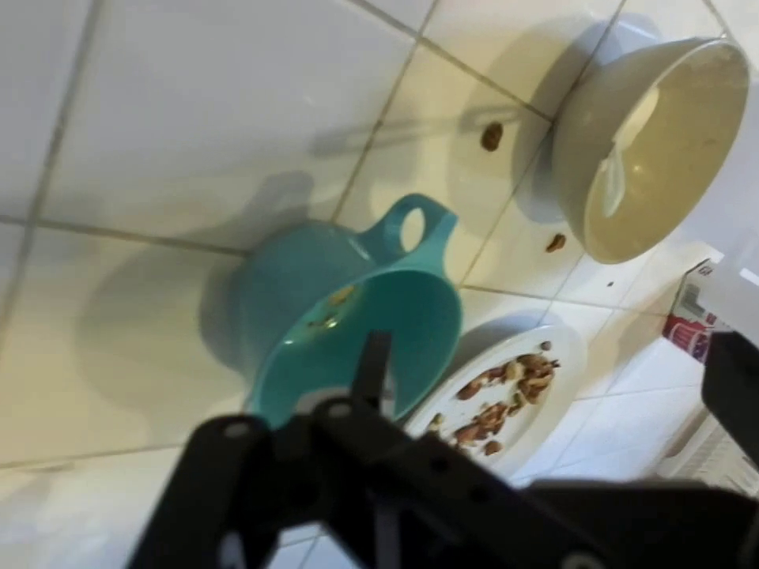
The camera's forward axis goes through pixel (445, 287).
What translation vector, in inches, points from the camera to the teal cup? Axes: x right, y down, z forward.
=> (-1.6, 0.0, 8.1)
